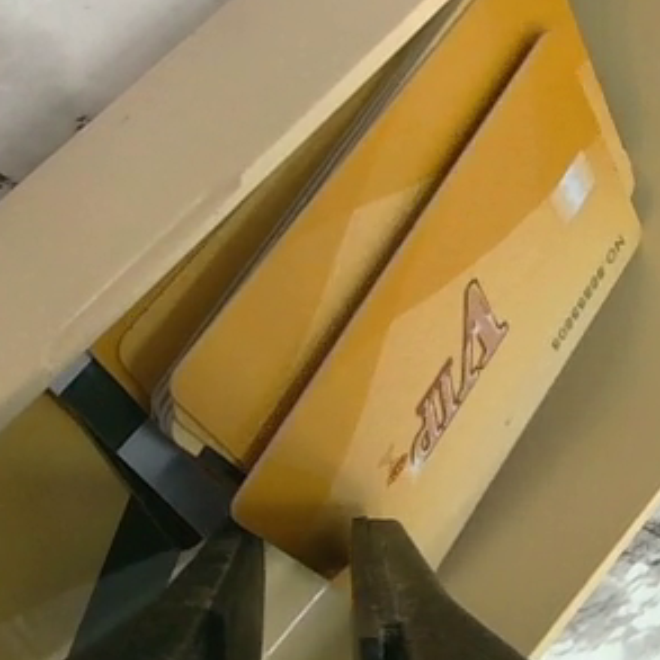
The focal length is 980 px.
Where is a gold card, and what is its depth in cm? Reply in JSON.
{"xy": [393, 442], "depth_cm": 14.7}
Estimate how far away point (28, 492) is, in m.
0.13
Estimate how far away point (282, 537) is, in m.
0.14
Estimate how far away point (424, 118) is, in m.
0.13
